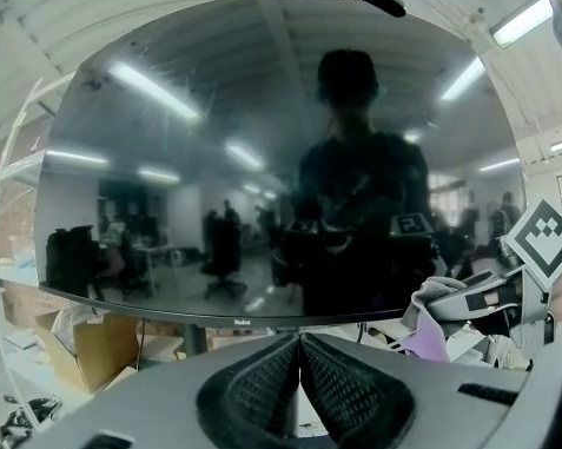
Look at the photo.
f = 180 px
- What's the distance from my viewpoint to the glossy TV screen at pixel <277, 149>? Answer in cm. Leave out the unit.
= 23.1
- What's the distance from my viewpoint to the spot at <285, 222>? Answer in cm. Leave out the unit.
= 22.5
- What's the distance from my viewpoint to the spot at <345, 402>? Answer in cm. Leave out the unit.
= 5.4
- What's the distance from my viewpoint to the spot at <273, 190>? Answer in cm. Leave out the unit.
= 22.8
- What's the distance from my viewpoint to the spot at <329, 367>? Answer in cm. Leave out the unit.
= 6.8
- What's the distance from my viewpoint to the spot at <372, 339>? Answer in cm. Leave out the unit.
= 81.7
